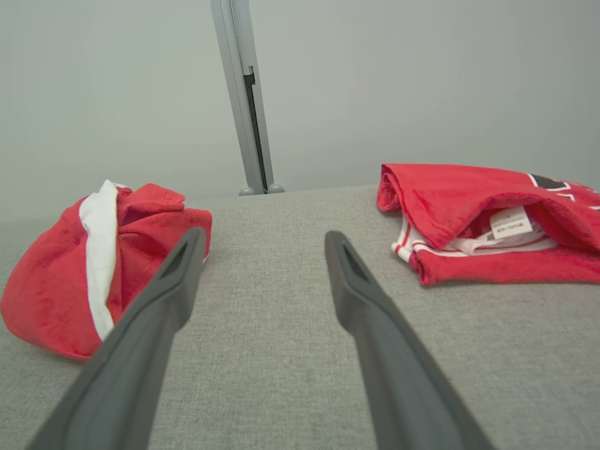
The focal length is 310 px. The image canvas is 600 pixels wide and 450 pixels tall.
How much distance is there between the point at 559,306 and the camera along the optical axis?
0.728ft

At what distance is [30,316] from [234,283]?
0.14m

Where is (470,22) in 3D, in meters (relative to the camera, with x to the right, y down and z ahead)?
(0.296, -0.351, 0.542)

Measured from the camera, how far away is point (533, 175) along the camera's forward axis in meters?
0.33

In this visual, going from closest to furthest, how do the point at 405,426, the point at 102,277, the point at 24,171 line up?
1. the point at 405,426
2. the point at 102,277
3. the point at 24,171

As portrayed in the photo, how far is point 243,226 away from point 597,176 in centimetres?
78.7

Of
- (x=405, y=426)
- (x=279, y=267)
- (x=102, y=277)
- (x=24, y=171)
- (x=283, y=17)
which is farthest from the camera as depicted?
(x=24, y=171)

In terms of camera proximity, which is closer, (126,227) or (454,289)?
(126,227)

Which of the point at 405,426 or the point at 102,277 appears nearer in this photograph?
the point at 405,426

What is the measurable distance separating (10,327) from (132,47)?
1.889ft

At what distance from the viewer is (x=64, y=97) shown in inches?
23.83

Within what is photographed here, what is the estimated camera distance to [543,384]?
0.18 meters

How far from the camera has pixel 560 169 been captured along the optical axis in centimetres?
68.2

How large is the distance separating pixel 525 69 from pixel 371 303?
706 millimetres

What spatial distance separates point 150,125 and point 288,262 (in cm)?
54.5

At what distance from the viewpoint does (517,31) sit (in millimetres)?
549

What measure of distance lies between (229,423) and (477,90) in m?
0.68

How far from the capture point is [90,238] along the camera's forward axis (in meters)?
0.20

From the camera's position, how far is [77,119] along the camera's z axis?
630 millimetres

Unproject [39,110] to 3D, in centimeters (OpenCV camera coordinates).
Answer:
(-59.5, -26.2, 62.0)

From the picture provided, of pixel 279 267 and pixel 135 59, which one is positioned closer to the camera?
pixel 279 267

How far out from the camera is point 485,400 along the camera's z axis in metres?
0.17

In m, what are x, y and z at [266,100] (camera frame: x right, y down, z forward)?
(-0.070, -0.255, 0.616)
